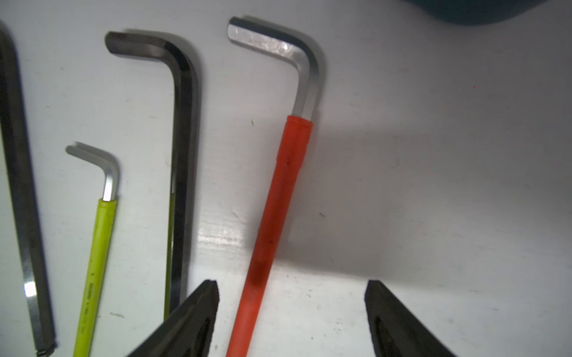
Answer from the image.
can u tell if the black steel key at (182, 154) is left or right of gripper
Left.
The red-sleeved steel hex key at (278, 191), left or right of the fingertips, and how much?
Left: 0.5 cm.
What vertical correction in the tool frame aligns the tool tip with the red-sleeved steel hex key at (278, 191)?
Up: 3.4 cm.
Determine if the end effector, advanced 7.1 cm along its pointing direction, would still be short of the black steel key at (182, 154). Reply YES or NO.
NO.
fingertips to the red-sleeved steel hex key at (278, 191), forward component along the approach axis only?
3.0 cm.
What's the image-vertical offset of the black steel key at (182, 154) from the gripper's line in the wrist camera?
Up: 4.9 cm.
